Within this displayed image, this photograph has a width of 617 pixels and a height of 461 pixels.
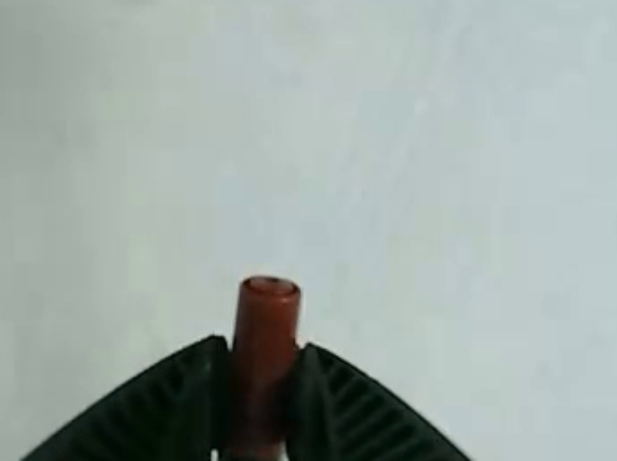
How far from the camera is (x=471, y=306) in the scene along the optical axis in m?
0.264

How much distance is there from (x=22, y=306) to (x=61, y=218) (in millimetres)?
28

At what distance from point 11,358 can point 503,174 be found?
16.3 centimetres

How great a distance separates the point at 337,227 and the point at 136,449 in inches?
6.15

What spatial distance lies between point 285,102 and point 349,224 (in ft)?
0.141

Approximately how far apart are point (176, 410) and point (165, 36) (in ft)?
0.505

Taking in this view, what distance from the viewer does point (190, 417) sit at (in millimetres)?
112

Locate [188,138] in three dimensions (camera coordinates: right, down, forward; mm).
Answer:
(-36, -28, 241)

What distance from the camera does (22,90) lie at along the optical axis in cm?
22.9

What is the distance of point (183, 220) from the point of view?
241 millimetres

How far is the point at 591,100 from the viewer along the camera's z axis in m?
0.271

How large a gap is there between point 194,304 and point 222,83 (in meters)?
0.068

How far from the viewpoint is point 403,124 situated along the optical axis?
256mm

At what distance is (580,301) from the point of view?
27.3cm

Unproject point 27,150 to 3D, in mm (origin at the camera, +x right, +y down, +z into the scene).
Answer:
(-81, -23, 230)

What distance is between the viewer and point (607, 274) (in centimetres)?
27.5

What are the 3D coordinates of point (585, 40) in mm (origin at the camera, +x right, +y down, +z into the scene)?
(92, -63, 270)

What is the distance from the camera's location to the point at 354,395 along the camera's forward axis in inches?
4.59
